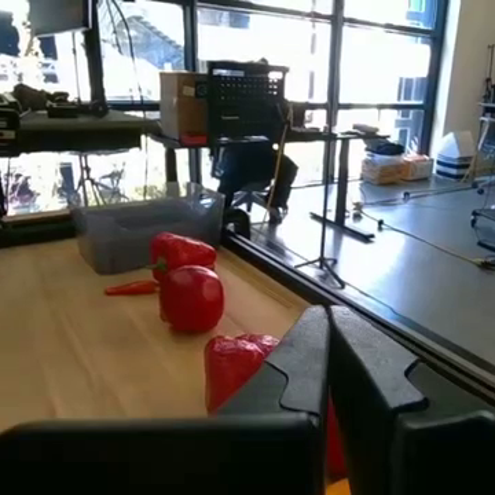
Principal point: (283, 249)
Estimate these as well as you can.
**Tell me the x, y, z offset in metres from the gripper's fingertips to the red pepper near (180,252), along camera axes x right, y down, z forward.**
(-0.137, -0.016, 0.408)

